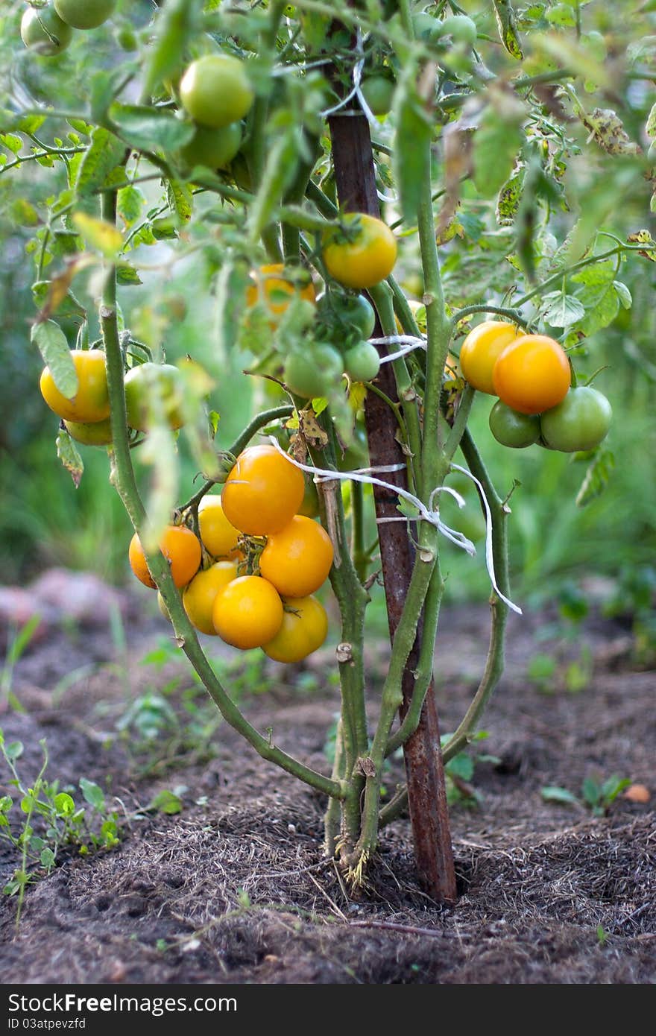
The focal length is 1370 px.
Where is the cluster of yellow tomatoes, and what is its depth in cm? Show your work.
Pixel: (251, 560)
Endpoints: (238, 457), (270, 656)
Size in pixels = sqrt((270 - 238)^2 + (656 - 457)^2) = 202 px
Actual size: about 15.2 cm
Distance = focal length * actual size / size in pixels = 1370 * 15.2 / 202 = 103.1 cm
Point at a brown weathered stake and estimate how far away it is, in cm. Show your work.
Pixel: (397, 553)
Endpoints: (347, 118), (440, 901)
Size in pixels = sqrt((440 - 347)^2 + (901 - 118)^2) = 789 px
Actual size: about 63.4 cm
Distance = focal length * actual size / size in pixels = 1370 * 63.4 / 789 = 110.1 cm
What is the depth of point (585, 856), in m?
1.229
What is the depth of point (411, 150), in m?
0.852
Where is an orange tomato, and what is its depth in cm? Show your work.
Pixel: (262, 491)
Endpoints: (247, 534), (276, 449)
Size in pixels = sqrt((276 - 247)^2 + (534 - 449)^2) = 90 px
Actual size: about 6.6 cm
Distance = focal length * actual size / size in pixels = 1370 * 6.6 / 90 = 100.5 cm
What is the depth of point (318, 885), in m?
1.111
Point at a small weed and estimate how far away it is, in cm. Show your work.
Pixel: (590, 794)
Endpoints: (543, 797), (628, 785)
Size in pixels = sqrt((628 - 543)^2 + (797 - 785)^2) = 86 px
Actual size: about 8.9 cm
Distance = focal length * actual size / size in pixels = 1370 * 8.9 / 86 = 141.8 cm
